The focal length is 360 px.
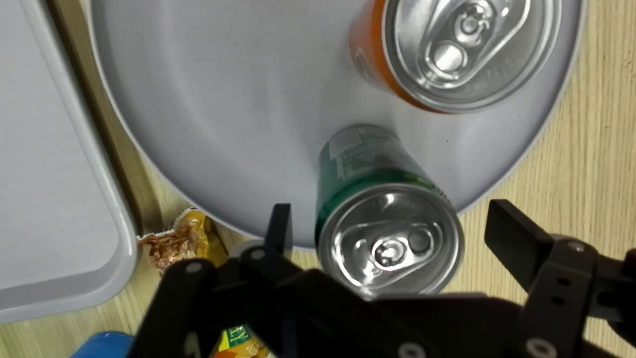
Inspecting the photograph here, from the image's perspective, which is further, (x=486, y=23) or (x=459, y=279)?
(x=459, y=279)

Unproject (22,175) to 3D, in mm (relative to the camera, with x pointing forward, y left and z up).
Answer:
(240, 198, -1)

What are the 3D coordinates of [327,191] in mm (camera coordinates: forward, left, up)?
(149, -3, -7)

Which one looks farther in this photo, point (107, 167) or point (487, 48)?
point (107, 167)

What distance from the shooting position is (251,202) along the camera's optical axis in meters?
0.239

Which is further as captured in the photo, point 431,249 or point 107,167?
point 107,167

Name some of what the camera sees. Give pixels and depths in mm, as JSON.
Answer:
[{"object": "snack bar", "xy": [191, 236], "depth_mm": 234}, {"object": "plate", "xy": [234, 99], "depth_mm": 222}]

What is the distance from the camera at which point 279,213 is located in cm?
14.5

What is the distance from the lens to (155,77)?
217 mm

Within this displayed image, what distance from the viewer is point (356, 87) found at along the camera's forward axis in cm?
21.8

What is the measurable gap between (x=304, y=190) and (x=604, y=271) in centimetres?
16.3

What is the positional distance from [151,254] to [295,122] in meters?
0.128

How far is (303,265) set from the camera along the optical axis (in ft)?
0.856

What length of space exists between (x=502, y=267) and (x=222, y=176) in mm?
205

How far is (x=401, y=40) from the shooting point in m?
0.112

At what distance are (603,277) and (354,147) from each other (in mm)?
107

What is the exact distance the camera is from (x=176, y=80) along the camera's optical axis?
8.63 inches

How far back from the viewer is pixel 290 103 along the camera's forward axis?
0.729 feet
